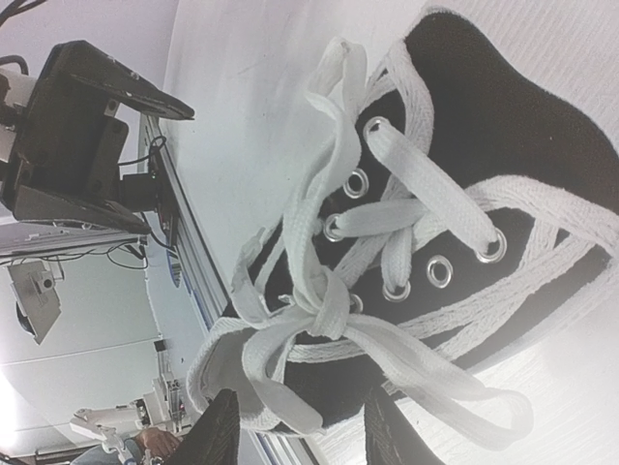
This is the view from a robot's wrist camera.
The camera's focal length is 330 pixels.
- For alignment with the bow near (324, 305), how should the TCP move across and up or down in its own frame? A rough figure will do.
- 0.00 metres to the right, then 0.03 metres up
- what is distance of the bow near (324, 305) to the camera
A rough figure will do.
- around 0.08 metres
